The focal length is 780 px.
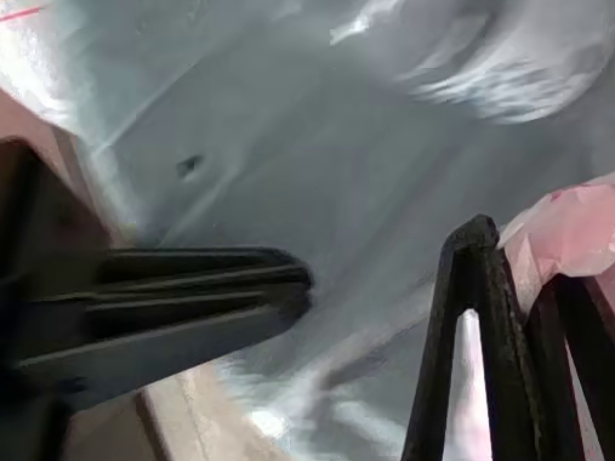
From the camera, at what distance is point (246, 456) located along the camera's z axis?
83.7 cm

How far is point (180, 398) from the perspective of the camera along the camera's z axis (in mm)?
862

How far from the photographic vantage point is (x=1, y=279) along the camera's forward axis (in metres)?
0.23

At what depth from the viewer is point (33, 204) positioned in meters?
0.25
